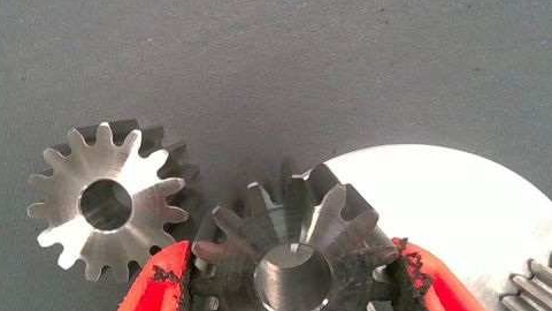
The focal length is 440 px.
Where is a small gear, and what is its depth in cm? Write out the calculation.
Position in the image: (106, 207)
Edge pixels: (45, 247), (173, 145)
Size in pixels = √((173 - 45)² + (247 - 145)²) = 164 px
True size ≈ 5.1 cm
Distance from the camera = focal length × true size / size in pixels = 440 × 5.1 / 164 = 13.7 cm
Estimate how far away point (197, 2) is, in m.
0.16
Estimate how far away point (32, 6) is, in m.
0.16
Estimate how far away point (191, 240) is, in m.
0.16
